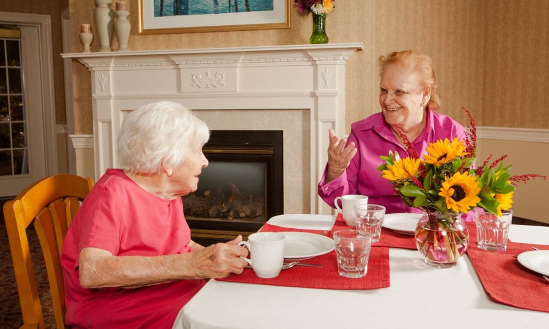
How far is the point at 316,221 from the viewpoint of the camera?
1.56m

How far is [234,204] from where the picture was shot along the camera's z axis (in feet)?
12.1

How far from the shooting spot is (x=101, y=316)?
119 centimetres

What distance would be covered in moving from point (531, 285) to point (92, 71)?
3438 millimetres

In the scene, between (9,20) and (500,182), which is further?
(9,20)

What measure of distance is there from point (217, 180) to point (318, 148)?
86 cm

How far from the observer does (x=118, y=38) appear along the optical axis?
3.57 metres

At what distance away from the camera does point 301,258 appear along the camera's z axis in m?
1.14

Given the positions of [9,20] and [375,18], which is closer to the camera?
[375,18]

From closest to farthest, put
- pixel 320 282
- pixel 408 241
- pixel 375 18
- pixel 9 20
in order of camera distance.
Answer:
pixel 320 282, pixel 408 241, pixel 375 18, pixel 9 20

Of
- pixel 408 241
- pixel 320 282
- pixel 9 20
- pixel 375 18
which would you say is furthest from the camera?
pixel 9 20

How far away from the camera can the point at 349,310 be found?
891 millimetres

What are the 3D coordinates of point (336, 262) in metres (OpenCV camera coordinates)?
(0.14, 0.23, 1.13)

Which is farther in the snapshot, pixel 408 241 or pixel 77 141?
pixel 77 141

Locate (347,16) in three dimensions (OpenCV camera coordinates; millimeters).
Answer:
(497, -1008, 3309)

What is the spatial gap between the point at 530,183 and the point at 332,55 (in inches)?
72.6

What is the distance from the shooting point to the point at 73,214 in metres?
1.48

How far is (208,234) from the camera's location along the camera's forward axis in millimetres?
3646

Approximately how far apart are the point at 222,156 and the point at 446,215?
2.61m

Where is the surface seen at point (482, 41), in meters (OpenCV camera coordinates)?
(1.61, -0.95, 3.77)

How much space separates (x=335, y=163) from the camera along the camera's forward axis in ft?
5.44

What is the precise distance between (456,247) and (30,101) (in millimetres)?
5972

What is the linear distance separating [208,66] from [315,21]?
2.69 feet
